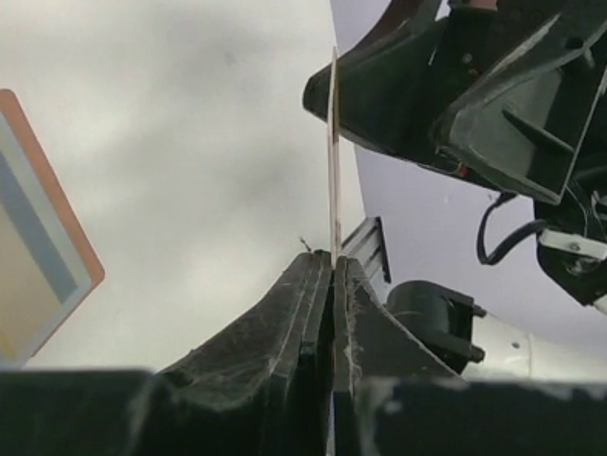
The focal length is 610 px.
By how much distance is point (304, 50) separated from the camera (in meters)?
0.614

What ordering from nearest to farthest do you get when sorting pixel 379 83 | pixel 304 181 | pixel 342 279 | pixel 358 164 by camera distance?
pixel 342 279 < pixel 379 83 < pixel 304 181 < pixel 358 164

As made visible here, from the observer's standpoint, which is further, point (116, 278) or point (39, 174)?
point (116, 278)

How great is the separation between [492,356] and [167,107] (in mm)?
296

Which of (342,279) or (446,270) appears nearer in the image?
(342,279)

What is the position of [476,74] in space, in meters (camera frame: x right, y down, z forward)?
(0.084, -0.074, 0.282)

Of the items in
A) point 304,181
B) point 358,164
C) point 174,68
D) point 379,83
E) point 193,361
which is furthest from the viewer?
point 358,164

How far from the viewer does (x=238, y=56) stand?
48.1 cm

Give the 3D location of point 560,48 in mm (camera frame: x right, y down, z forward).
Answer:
(101, -71, 227)

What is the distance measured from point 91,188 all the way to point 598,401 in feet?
1.035

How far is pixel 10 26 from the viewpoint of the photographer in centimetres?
27.8

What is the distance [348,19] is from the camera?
2.383 feet

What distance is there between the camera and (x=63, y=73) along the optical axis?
307 mm

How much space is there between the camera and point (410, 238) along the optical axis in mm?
803

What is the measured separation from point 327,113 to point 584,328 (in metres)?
0.656

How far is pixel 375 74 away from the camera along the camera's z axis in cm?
26.0

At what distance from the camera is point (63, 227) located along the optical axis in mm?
297

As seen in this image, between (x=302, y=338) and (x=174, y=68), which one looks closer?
(x=302, y=338)

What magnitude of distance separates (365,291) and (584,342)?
2.489 ft

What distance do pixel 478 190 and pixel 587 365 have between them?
323 millimetres

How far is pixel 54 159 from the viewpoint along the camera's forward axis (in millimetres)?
298

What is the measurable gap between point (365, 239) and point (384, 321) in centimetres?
65.9

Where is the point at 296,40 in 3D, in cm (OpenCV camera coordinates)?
(-0.6, -18.7, 59.7)
